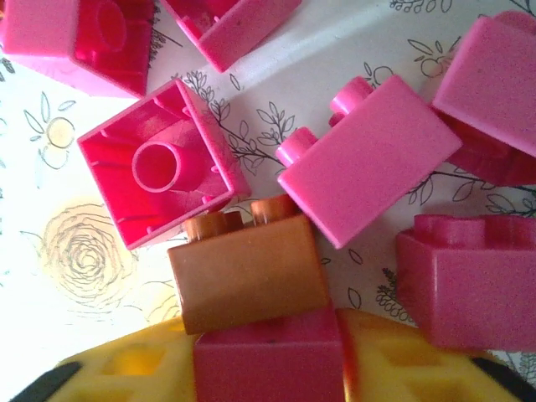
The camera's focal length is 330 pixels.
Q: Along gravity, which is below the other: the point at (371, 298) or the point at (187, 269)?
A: The point at (371, 298) is lower.
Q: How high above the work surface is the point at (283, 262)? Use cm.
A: Its height is 3.1 centimeters.
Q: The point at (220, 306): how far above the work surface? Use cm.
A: It's 3.1 centimeters up.
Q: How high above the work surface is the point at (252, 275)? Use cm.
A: Its height is 3.1 centimeters.
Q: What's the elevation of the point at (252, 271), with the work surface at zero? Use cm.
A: It's 3.1 centimeters up.
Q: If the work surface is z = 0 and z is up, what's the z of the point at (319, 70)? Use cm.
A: Its height is 0.0 centimeters.
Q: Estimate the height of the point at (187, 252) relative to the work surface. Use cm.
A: Its height is 3.1 centimeters.
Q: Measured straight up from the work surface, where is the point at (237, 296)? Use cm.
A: It's 3.1 centimeters up.
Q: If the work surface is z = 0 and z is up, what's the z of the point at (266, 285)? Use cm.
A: It's 3.1 centimeters up.
